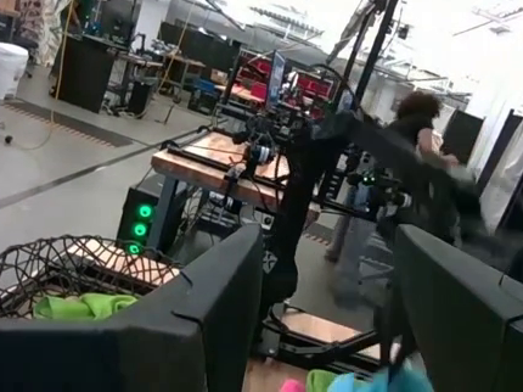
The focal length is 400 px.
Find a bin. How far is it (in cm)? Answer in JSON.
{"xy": [7, 56], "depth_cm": 446.9}
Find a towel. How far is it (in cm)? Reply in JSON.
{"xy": [91, 307], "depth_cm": 62.2}
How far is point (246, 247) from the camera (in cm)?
8.7
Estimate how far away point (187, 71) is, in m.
5.67
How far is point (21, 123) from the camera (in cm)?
415.2
